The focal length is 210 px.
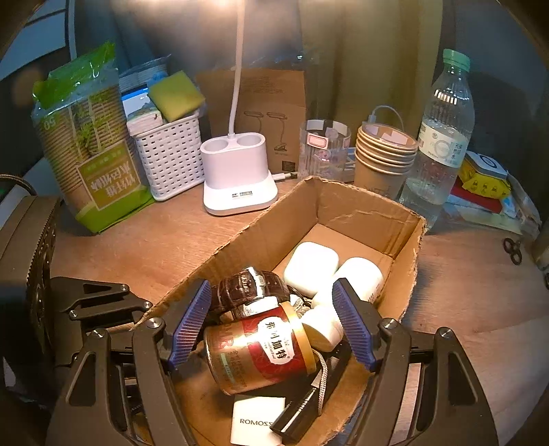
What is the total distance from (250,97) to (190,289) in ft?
0.845

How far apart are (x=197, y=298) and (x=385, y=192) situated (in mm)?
220

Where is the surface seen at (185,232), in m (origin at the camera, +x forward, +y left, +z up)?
(0.255, 0.110, -0.010)

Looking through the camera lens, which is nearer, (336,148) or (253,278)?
(253,278)

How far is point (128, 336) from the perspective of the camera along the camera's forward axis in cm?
6.5

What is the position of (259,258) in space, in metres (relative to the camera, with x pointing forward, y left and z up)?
(0.188, 0.011, -0.031)

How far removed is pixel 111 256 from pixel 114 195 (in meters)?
0.087

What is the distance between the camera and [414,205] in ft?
0.726

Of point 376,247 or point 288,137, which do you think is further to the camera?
point 288,137

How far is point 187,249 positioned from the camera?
23.5 centimetres

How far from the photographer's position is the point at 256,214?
0.898ft

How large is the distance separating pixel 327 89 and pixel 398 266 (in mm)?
317

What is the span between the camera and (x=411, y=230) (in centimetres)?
17.3

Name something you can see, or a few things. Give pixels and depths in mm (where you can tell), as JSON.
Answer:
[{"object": "dark leather strap", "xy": [247, 292], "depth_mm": 131}, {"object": "water bottle", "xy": [439, 137]}, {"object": "small white jar", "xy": [323, 326], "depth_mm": 121}, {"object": "white basket", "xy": [172, 161], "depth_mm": 268}, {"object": "cardboard box", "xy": [364, 209], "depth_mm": 202}, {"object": "glass jar", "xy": [323, 148]}]

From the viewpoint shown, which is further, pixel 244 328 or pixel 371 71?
pixel 371 71

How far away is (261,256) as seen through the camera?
19.0cm

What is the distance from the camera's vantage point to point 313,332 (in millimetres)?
124

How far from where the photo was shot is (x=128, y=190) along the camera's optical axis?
0.255 m
